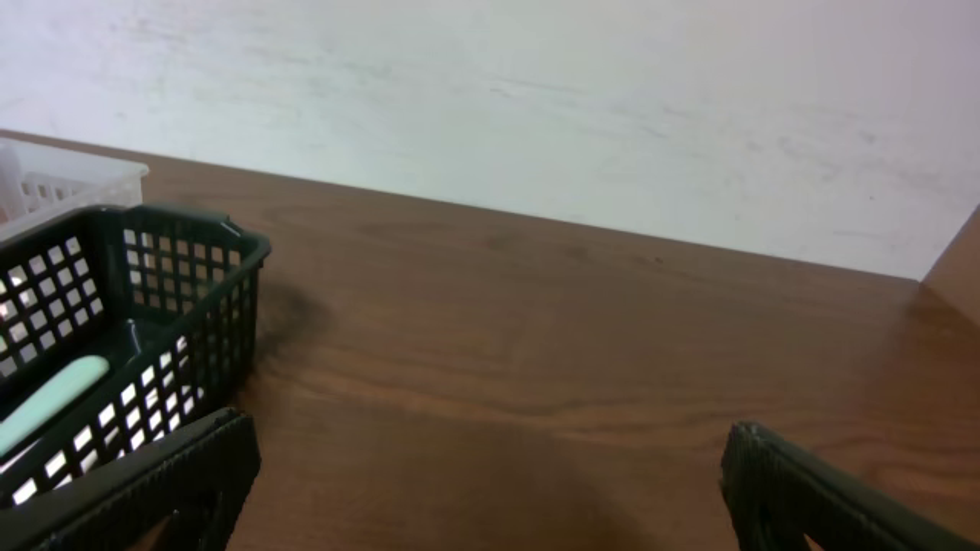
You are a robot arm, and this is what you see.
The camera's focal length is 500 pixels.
Whether the white basket at column 55, row 181 is to the gripper's right.
no

How far across, left or right, is the black basket at column 130, row 282 from the jaws, in m? No need to be exact. Use a full sentence.
To be in line with the black basket at column 130, row 282, the fingertips should slide 0.24 meters to the left.

